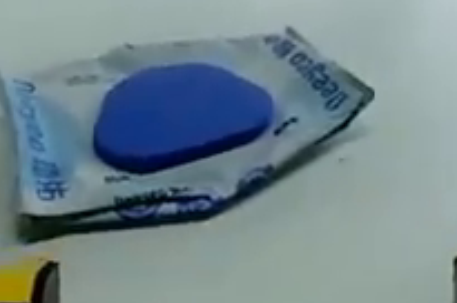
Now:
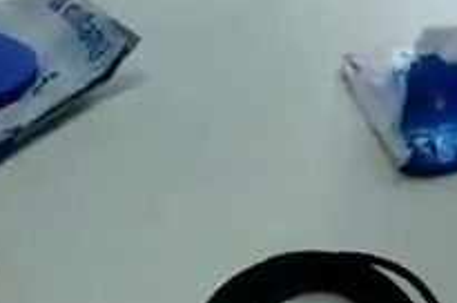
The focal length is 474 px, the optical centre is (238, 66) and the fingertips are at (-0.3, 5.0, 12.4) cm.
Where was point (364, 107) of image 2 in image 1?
out of view
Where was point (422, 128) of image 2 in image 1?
out of view
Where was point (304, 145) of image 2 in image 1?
out of view
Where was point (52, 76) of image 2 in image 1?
[292, 121]
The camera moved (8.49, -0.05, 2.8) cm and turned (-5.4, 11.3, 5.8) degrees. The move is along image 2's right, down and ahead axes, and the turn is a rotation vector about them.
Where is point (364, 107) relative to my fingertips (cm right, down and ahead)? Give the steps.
Same point in image 1: out of view, so can't triangulate
Depth by eye ≈ 29.5 cm
Right of the camera ≈ 8.1 cm
Down from the camera ≈ 2.6 cm
Offset = (right, down, depth) − fingertips = (8.1, 2.6, 29.5) − (-0.3, 5.0, 12.4) = (8.4, -2.4, 17.1) cm
Would closing now pinch that exact spot? no
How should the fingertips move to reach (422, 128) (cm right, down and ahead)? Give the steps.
Same point in image 1: out of view, so can't triangulate
Depth by eye ≈ 27.6 cm
Right of the camera ≈ 11.4 cm
Down from the camera ≈ 3.8 cm
Offset = (right, down, depth) − fingertips = (11.4, 3.8, 27.6) − (-0.3, 5.0, 12.4) = (11.7, -1.2, 15.2) cm
Would closing now pinch that exact spot? no
